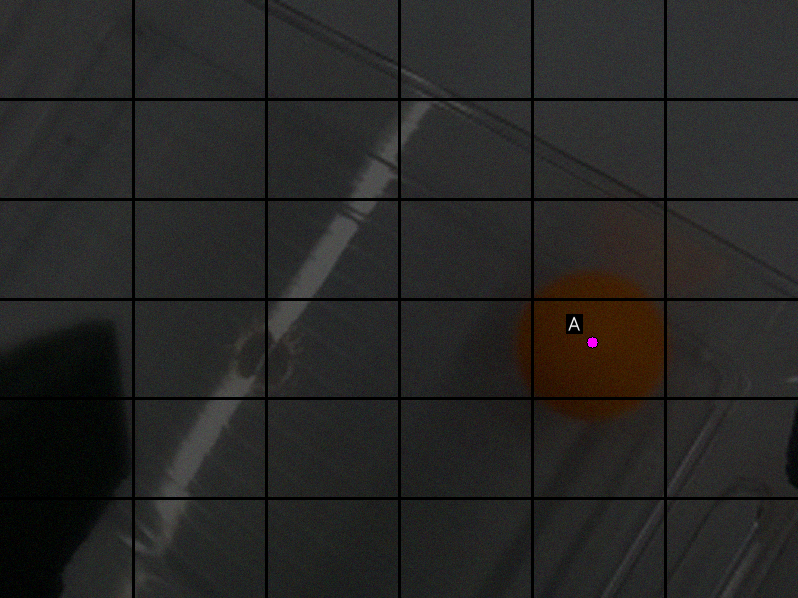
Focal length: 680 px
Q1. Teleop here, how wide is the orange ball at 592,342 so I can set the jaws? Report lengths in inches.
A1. ~1.6 in.

